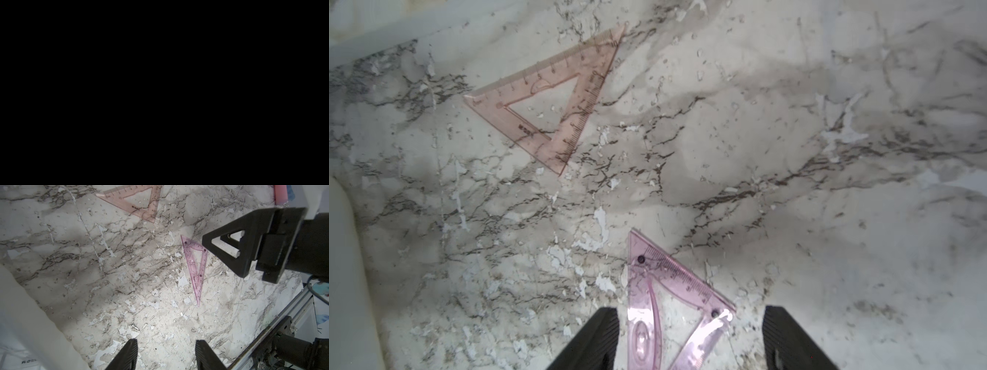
lateral move to align with the pink set square at (x=640, y=330): left by 2.5 centimeters
hand-cam up/down offset from the tool axis to the pink set square at (x=640, y=330): down by 4.3 centimeters
the pink set square at (x=640, y=330) camera distance: 13.8 centimeters
